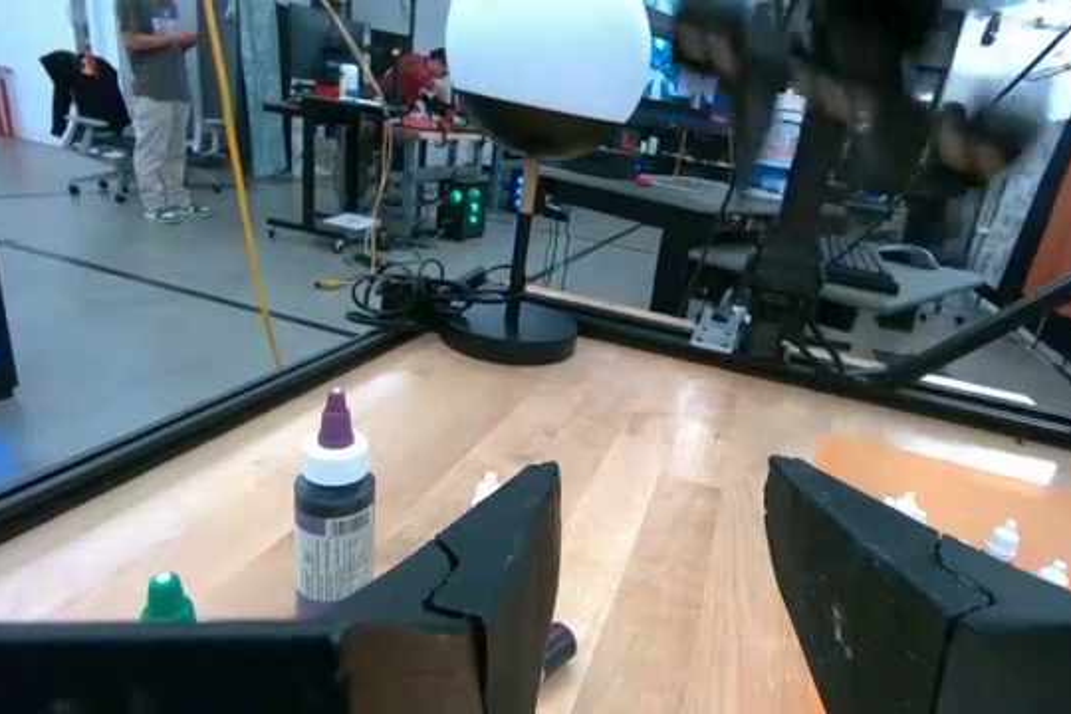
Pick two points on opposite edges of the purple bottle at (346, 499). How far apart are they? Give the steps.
True size ≈ 3.4 cm
Edge pixels: (294, 499), (375, 499)
Size in pixels = 375 - 294 = 81 px
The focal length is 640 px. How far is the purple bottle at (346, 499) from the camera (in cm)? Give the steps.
Depth = focal length · true size / size in pixels = 640 · 3.4 / 81 = 26.9 cm
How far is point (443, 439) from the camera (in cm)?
49.9
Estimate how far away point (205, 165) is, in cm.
532.1
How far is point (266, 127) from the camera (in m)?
4.532
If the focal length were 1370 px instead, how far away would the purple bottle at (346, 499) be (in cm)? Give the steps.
Depth = focal length · true size / size in pixels = 1370 · 3.4 / 81 = 57.5 cm
